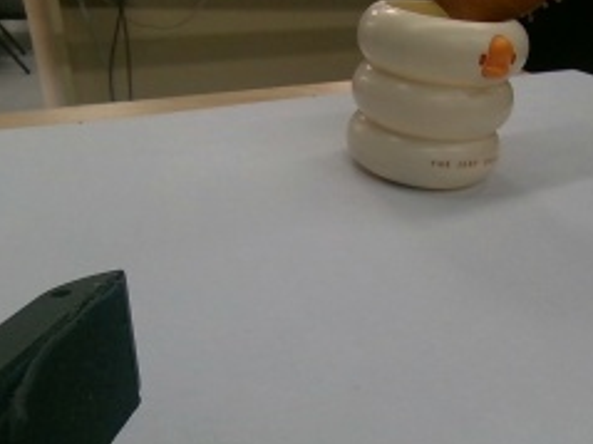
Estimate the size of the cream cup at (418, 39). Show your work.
True size ≈ 9.9 cm
Opposite edges: (358, 25), (522, 64)
Size in the image = √((522 − 358)² + (64 − 25)²) = 169 px
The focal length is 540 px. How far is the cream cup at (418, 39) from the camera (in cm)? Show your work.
Depth = focal length × true size / size in the image = 540 × 9.9 / 169 = 31.6 cm
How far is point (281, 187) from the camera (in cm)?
33.1
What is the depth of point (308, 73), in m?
1.698
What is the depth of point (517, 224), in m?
0.318
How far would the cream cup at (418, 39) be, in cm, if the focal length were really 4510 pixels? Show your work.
Depth = focal length × true size / size in the image = 4510 × 9.9 / 169 = 264.2 cm
